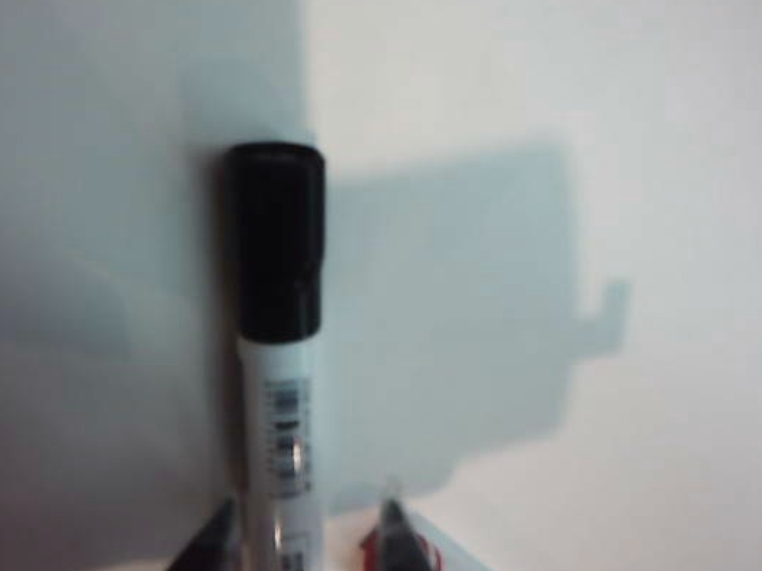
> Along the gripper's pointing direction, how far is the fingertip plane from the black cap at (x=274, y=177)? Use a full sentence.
Looking down the gripper's axis, the fingertips are behind the black cap at (x=274, y=177) by 2.9 centimetres.
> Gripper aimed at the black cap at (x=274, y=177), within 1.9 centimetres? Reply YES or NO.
NO
